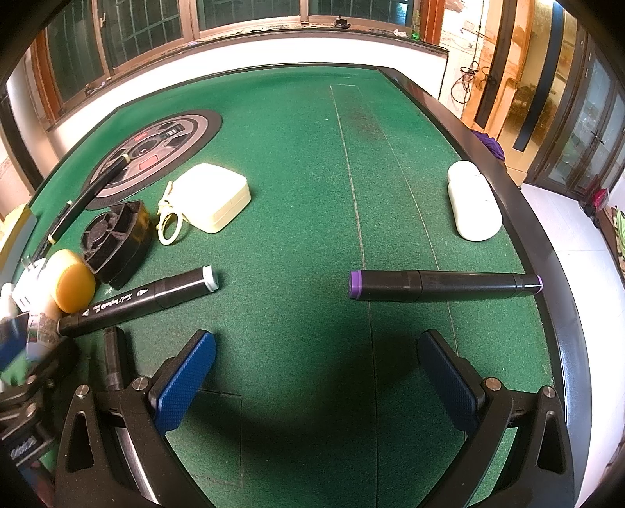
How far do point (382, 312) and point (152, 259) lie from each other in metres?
0.153

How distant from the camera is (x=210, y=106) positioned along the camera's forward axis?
0.297m

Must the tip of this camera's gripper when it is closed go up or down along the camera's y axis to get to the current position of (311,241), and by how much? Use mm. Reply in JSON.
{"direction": "up", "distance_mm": 51}

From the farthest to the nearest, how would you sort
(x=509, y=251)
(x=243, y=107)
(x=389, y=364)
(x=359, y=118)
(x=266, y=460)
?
1. (x=243, y=107)
2. (x=359, y=118)
3. (x=509, y=251)
4. (x=389, y=364)
5. (x=266, y=460)

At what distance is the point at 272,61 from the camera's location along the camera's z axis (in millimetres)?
902

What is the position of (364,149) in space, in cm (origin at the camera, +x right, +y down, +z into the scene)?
(4.9, -11.0, 20.8)

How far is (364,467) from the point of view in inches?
3.12

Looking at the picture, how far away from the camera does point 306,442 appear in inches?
3.43

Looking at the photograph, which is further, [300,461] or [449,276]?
[449,276]

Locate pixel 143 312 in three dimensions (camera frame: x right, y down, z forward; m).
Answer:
(-0.099, 0.028, 0.113)

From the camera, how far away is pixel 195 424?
8.9cm

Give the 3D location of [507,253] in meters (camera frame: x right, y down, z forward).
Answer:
(0.152, -0.009, 0.143)

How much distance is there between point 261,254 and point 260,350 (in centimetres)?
5.8

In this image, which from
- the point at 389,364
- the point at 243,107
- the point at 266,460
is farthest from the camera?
the point at 243,107

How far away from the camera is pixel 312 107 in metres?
0.271

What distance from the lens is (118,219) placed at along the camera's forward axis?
0.126 meters

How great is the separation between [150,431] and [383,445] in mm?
96

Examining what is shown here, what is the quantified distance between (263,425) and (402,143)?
0.266 m

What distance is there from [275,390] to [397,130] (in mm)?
281

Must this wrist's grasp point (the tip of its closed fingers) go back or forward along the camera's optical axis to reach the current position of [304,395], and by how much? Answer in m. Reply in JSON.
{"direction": "back", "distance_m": 0.029}

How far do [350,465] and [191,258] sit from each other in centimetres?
14.8

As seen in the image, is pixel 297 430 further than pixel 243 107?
No

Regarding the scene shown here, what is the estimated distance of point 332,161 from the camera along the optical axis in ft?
0.641

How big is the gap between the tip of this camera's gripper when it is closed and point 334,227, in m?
0.067

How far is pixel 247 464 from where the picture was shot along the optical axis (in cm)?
8.0

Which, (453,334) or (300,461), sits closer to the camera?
(300,461)

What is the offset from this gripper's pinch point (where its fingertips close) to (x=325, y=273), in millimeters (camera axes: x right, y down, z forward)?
(6, -32, 6)
